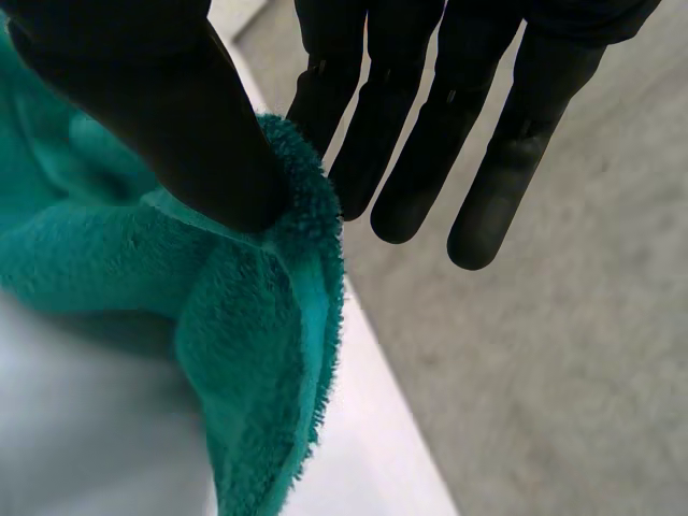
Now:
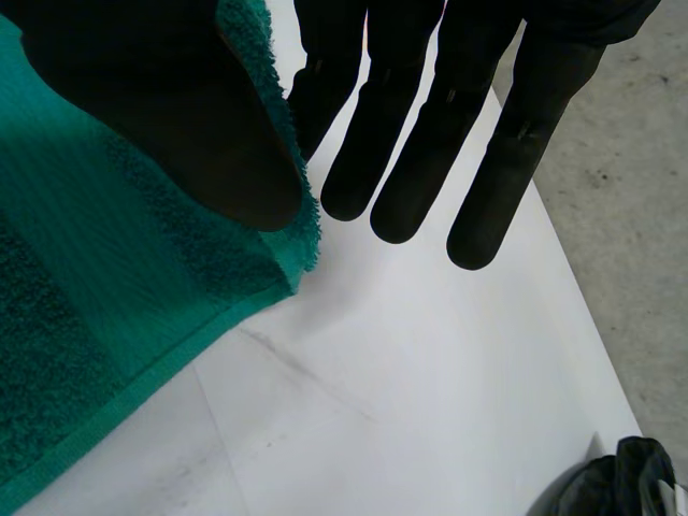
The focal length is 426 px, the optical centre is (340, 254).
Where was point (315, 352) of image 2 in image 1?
out of view
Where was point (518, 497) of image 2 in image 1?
out of view
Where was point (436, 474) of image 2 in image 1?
out of view
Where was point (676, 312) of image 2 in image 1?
[498, 470]
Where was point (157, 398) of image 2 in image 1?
out of view
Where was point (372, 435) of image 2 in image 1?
out of view
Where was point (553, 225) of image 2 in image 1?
[404, 396]
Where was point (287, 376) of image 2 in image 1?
out of view
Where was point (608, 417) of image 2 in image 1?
out of view
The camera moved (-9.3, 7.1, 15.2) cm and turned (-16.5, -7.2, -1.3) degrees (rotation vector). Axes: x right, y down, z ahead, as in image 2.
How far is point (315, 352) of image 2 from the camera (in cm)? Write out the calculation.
Same point in image 1: out of view, so can't triangulate
Depth by eye ≈ 18.4 cm
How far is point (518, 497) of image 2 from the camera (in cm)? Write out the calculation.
Same point in image 1: out of view, so can't triangulate
Depth by eye ≈ 26.4 cm
